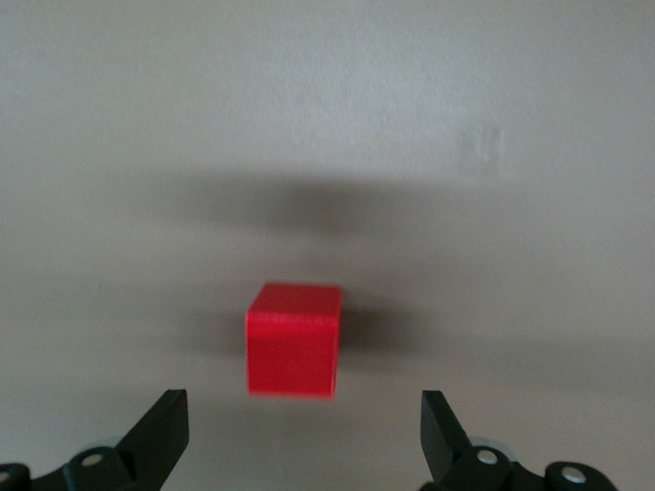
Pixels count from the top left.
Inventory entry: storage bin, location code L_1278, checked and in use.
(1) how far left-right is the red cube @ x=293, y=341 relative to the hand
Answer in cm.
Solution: Left 1.0 cm.
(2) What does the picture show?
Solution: A red block sits on a plain pale surface, with the two black fingers of a gripper at the bottom edge.
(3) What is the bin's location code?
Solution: The bin's location code is L_1278.
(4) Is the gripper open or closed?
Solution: Open
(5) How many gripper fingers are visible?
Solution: Two gripper fingers are visible.
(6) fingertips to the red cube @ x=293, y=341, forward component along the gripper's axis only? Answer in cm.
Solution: 4.8 cm.
